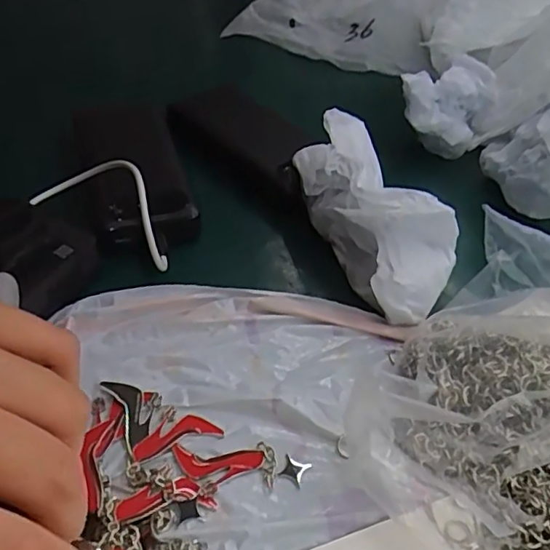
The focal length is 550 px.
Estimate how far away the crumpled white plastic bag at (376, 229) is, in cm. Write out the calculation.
Edge pixels: (298, 150), (442, 290)
Actual size ≈ 13.4 cm
Apparent size = √((442 - 298)² + (290 - 150)²) = 201 px
Distance = focal length · actual size / apparent size = 550 · 13.4 / 201 = 36.7 cm
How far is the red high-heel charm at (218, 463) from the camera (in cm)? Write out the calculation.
Edge pixels: (172, 452), (264, 458)
Actual size ≈ 4.7 cm
Apparent size = √((264 - 172)² + (458 - 452)²) = 92 px
Distance = focal length · actual size / apparent size = 550 · 4.7 / 92 = 28.1 cm
